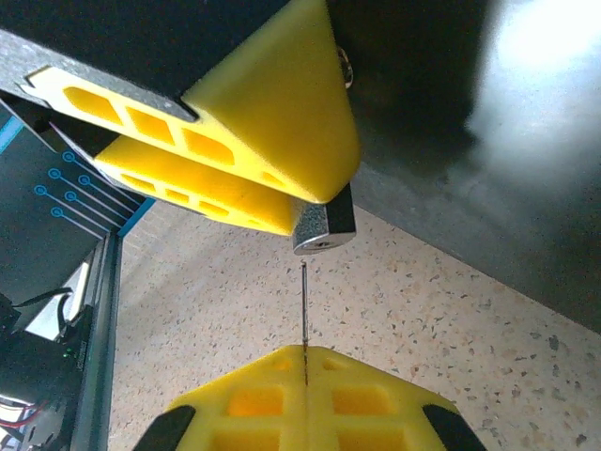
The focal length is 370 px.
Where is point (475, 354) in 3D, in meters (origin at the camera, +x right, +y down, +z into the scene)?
(0.067, 0.048, 0.141)

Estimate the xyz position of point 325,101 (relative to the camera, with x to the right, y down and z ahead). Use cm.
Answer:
(0.5, -2.6, 7.4)

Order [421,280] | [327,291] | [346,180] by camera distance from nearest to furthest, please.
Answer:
[346,180], [421,280], [327,291]

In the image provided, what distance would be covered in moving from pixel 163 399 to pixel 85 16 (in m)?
0.263

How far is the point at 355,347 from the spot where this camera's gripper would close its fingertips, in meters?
0.092

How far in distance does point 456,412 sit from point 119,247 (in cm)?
64.6

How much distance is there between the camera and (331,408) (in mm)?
64

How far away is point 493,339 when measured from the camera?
14.0 cm

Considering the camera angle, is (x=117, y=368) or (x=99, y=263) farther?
(x=99, y=263)

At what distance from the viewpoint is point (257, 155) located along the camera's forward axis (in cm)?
7.0

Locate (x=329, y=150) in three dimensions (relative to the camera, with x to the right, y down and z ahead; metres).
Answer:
(0.006, -0.017, 0.078)

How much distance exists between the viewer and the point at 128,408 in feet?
0.934

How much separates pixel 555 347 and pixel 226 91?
13.5cm

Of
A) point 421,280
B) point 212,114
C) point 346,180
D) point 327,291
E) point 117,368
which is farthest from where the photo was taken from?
point 117,368

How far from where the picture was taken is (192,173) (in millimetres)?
105

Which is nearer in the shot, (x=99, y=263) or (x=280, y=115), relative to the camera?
(x=280, y=115)

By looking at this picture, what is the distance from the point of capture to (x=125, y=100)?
65 mm

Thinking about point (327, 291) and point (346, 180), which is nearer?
point (346, 180)

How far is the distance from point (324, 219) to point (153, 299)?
332 millimetres

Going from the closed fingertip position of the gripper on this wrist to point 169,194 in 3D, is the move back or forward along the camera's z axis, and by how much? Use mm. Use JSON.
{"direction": "forward", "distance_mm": 23}

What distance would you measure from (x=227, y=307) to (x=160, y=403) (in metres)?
0.082

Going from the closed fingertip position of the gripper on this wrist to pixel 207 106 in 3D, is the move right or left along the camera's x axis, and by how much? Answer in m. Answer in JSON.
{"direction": "left", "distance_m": 0.017}

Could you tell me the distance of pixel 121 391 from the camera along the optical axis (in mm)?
307

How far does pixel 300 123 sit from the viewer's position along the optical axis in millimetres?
72

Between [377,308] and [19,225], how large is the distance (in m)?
0.665

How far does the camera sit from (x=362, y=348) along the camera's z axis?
0.176m

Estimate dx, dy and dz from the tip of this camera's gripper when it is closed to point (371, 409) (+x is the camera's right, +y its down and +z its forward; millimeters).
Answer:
(13, 1, -20)
